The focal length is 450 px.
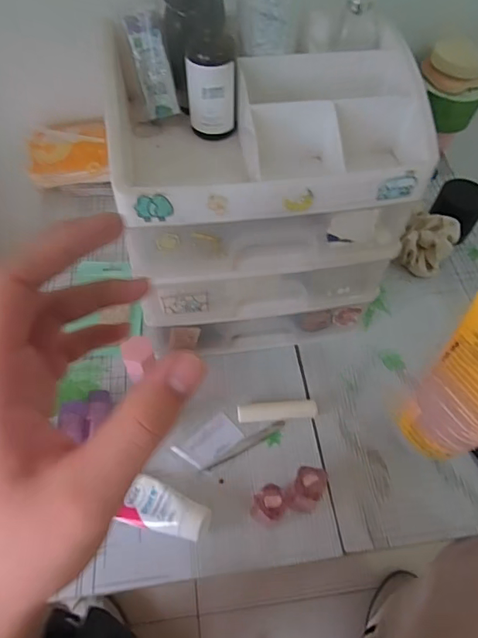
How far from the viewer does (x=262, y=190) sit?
1.040 feet

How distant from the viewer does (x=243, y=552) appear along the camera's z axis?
1.279 ft

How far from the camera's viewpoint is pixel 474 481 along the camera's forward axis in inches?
16.95

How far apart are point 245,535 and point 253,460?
0.220ft

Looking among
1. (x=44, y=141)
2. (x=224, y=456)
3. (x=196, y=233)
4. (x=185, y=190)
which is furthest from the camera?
(x=44, y=141)

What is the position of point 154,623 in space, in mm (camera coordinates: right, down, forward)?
(-153, 554, 821)

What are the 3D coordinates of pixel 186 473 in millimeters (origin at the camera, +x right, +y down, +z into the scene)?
(-49, 144, 419)

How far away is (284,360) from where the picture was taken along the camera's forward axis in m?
0.492

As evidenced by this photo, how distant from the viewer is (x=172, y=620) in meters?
0.822

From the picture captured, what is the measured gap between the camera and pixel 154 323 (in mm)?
429

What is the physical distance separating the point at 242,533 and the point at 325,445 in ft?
0.375

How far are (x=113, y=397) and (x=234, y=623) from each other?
0.596 meters

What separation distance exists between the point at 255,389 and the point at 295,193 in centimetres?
22.6

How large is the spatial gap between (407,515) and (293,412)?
13.8cm

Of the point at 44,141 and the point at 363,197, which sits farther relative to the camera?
the point at 44,141

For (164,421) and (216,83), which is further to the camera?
(216,83)

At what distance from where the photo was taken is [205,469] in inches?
16.71

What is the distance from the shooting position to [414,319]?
1.739ft

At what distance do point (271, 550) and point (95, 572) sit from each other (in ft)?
0.488

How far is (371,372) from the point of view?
0.489 metres

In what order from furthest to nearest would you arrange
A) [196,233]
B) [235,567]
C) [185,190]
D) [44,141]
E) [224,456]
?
1. [44,141]
2. [224,456]
3. [235,567]
4. [196,233]
5. [185,190]

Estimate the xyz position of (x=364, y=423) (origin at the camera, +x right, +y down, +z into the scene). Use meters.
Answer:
(0.127, 0.106, 0.456)

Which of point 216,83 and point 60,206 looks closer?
point 216,83
